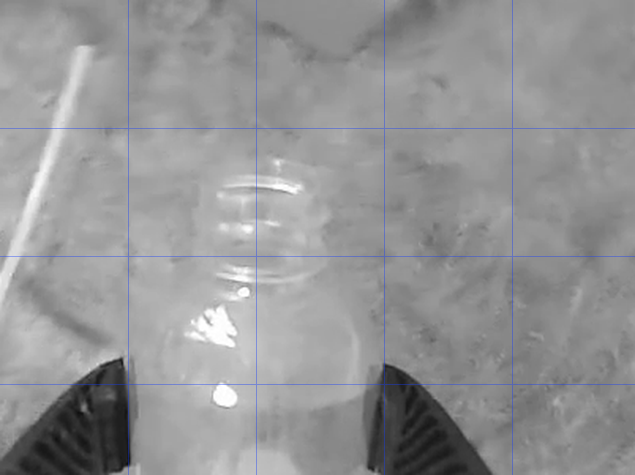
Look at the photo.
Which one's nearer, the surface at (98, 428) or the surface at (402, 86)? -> the surface at (98, 428)
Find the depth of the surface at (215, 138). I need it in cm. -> approx. 21.3 centimetres
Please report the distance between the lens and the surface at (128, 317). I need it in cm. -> approx. 20.5 centimetres
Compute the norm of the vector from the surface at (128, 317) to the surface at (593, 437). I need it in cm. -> approx. 15.1 centimetres
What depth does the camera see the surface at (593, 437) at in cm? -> approx. 23.4 centimetres
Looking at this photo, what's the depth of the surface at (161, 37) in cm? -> approx. 21.0 centimetres
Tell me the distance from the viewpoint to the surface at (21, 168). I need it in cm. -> approx. 20.1 centimetres
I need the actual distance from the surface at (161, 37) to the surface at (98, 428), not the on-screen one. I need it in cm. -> approx. 13.3 centimetres
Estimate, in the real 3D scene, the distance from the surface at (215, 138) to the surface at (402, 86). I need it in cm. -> approx. 6.0 centimetres
